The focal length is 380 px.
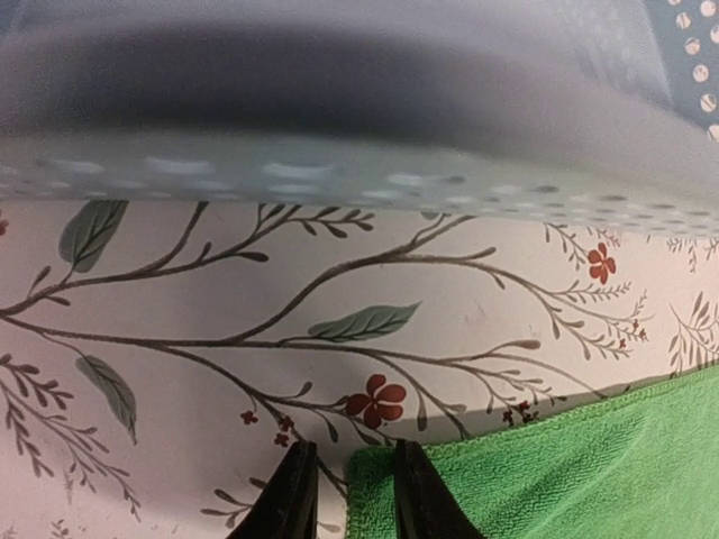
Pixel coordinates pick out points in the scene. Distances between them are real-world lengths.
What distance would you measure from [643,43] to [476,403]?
0.176 m

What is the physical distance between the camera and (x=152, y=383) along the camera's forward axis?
3.47 inches

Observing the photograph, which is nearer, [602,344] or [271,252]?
[271,252]

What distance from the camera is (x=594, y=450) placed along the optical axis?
0.111 metres

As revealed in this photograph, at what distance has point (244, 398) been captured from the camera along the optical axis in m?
0.093

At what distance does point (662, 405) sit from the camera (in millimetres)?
122

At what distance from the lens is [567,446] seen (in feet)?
0.357

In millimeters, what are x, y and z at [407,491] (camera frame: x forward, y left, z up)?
(79, -12, -53)

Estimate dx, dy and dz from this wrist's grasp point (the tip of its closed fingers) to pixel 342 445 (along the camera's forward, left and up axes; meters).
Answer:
(0.003, 0.004, 0.002)

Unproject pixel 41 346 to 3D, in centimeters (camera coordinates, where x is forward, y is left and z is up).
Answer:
(8.1, 8.9, -2.3)

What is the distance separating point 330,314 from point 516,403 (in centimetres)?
6.5

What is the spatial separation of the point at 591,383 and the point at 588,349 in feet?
0.043

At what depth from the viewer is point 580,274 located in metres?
0.113

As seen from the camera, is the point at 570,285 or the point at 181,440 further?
the point at 570,285

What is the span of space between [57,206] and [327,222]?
77 mm

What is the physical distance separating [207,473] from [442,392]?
2.76 inches

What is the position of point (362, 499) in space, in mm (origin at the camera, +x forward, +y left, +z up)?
(96, -2, -67)

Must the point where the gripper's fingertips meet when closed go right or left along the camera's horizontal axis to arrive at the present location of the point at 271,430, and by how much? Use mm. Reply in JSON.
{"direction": "left", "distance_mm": 23}

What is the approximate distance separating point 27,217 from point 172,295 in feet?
0.173

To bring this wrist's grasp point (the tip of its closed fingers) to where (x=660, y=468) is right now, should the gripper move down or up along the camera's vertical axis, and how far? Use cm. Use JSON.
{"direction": "down", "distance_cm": 4.5}

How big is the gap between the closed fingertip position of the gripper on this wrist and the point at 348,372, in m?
0.024

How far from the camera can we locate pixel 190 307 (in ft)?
0.298

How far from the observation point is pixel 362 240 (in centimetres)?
9.9

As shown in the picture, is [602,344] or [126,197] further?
[602,344]

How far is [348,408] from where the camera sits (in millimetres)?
98
